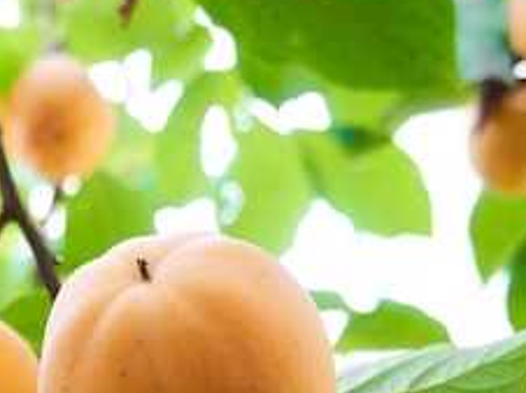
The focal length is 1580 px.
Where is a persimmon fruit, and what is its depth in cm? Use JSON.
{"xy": [185, 375], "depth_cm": 32.1}
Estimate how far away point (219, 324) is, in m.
0.324
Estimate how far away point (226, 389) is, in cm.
32.0
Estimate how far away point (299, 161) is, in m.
0.696
